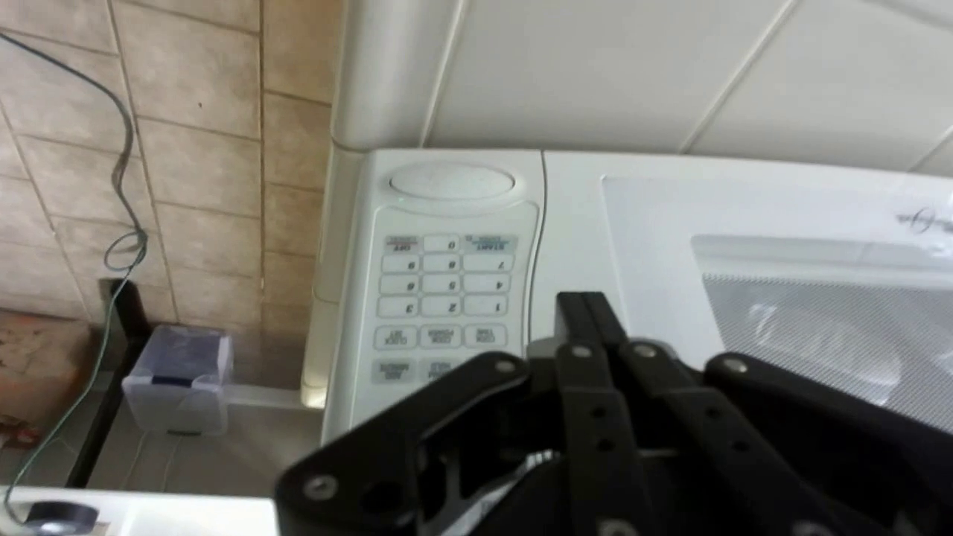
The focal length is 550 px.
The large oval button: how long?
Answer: 6.5 centimeters.
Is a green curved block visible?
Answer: No.
